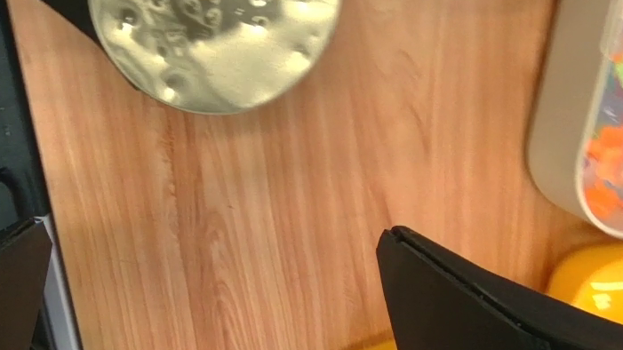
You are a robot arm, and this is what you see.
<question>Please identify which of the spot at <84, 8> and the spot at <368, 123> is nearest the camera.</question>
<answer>The spot at <84, 8>.</answer>
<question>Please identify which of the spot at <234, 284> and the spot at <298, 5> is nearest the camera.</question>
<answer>The spot at <298, 5>.</answer>
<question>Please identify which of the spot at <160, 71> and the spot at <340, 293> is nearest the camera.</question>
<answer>The spot at <160, 71>.</answer>
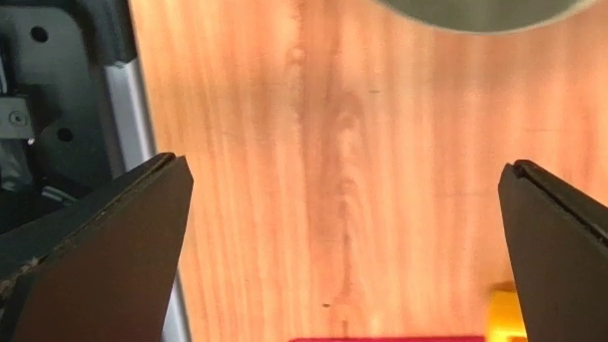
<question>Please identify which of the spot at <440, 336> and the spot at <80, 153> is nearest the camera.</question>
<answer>The spot at <80, 153>.</answer>
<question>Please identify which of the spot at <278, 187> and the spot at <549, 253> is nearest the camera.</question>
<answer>The spot at <549, 253>.</answer>
